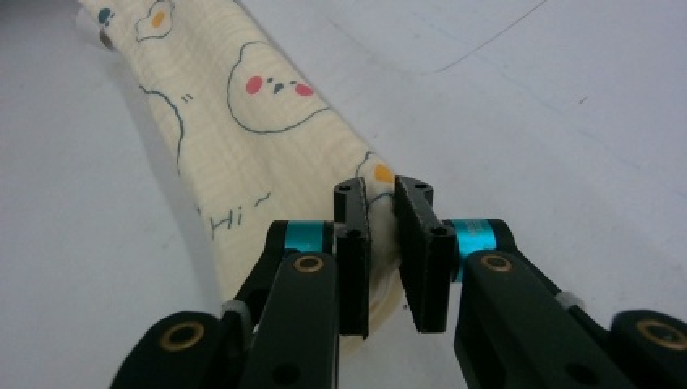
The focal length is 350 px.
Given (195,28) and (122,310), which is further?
(195,28)

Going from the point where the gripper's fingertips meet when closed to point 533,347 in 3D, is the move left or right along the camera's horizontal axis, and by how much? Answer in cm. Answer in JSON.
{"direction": "right", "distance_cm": 1.8}

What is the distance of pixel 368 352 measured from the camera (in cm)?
12.8

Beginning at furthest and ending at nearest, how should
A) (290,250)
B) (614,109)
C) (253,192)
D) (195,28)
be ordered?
(195,28), (614,109), (253,192), (290,250)

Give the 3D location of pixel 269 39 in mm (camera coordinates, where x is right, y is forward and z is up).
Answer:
(-44, 211, 93)

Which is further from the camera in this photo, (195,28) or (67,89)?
(67,89)

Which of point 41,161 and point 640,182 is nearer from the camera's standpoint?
point 640,182

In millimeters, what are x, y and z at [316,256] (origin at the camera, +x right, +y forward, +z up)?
(-5, 72, -13)

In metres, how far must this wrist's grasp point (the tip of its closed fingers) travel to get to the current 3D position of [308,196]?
0.02

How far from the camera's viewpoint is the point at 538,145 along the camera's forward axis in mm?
150

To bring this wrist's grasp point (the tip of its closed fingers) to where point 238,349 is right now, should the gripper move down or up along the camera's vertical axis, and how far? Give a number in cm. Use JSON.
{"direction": "down", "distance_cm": 2.0}

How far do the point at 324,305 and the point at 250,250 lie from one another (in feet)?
0.26

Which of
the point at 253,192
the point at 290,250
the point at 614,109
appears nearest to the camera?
the point at 290,250

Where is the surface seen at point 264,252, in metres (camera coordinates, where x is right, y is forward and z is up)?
(-0.018, 0.082, -0.014)

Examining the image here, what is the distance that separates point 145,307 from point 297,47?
15.5 cm

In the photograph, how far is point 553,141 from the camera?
15.0cm

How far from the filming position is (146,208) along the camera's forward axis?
0.573 feet

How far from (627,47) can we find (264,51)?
6.66 inches

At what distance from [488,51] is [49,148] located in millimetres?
253

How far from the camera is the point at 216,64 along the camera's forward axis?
0.569ft

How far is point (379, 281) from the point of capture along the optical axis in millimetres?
95

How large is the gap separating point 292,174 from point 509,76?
0.392 ft

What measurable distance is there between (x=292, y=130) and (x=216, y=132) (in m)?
0.06

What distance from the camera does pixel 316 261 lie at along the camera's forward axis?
7.1cm

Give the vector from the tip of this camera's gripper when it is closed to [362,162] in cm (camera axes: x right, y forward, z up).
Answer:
(-0.2, 0.8, 1.7)

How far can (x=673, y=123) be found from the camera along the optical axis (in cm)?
14.3

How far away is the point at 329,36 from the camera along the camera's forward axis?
0.20 metres
